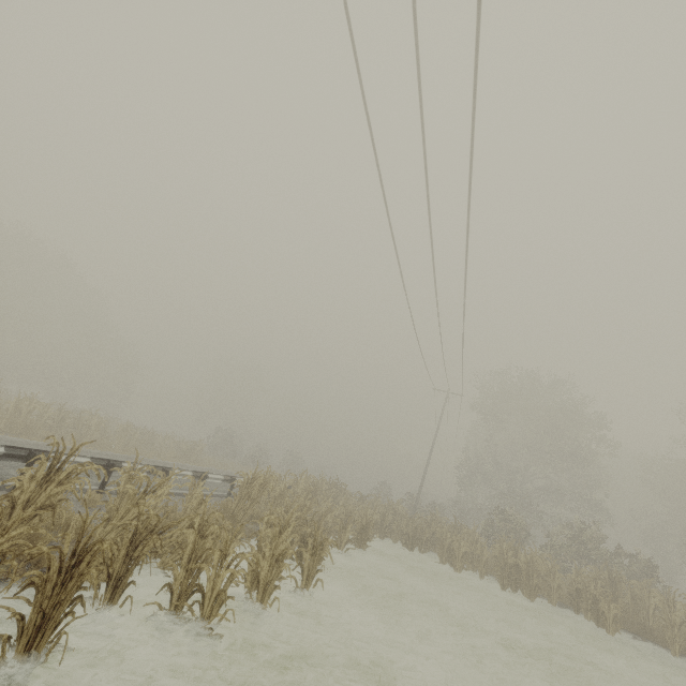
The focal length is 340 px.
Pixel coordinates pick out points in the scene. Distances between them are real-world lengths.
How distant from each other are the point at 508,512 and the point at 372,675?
19.0m

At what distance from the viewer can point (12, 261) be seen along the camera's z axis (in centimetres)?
3428

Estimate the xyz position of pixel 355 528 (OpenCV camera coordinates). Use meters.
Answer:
(0.49, 7.44, 13.72)

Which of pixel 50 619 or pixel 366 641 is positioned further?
pixel 366 641

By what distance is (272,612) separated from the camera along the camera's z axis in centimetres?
732

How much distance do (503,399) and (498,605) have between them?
25.3 m

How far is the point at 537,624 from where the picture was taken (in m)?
11.5

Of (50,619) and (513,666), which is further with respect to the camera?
(513,666)

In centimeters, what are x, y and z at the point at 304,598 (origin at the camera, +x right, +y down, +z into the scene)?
(-82, 549, 737)

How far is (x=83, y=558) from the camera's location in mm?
3832

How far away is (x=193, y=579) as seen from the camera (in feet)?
17.4

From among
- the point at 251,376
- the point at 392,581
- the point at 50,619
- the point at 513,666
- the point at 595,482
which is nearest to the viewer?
the point at 50,619

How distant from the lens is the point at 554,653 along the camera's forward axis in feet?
31.9

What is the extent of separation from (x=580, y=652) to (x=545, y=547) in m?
11.8

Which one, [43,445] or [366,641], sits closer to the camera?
[366,641]

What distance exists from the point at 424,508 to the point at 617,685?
70.7 ft

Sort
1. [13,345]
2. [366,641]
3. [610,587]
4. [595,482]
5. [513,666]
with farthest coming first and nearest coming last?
[13,345] > [595,482] > [610,587] > [513,666] > [366,641]

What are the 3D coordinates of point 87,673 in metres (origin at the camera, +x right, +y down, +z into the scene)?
(-3.16, 4.09, 4.24)
